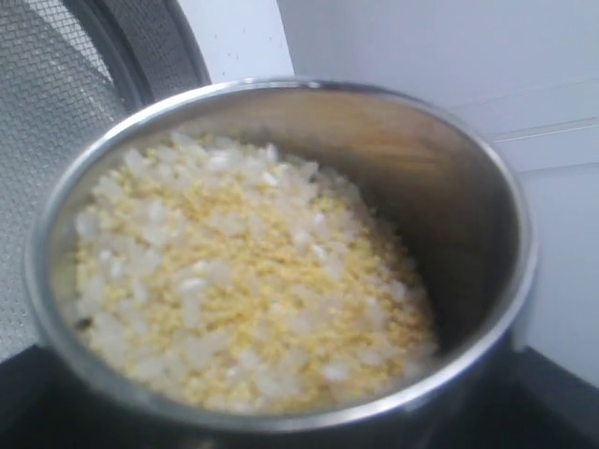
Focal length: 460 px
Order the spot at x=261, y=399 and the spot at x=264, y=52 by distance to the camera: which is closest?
the spot at x=261, y=399
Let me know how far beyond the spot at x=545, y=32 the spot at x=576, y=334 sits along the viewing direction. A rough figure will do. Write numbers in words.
eleven centimetres
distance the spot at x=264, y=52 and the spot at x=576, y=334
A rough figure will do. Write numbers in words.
sixty-four centimetres
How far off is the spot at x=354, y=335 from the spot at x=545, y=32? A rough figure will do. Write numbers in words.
sixty-five centimetres
